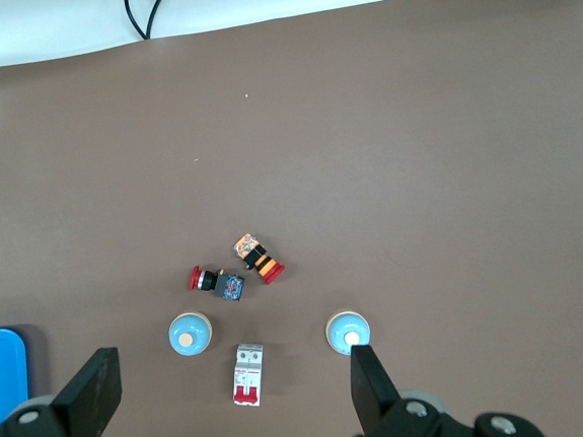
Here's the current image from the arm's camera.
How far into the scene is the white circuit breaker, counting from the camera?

55.7 cm

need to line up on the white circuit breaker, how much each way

right 0.0 cm and down 18.8 cm

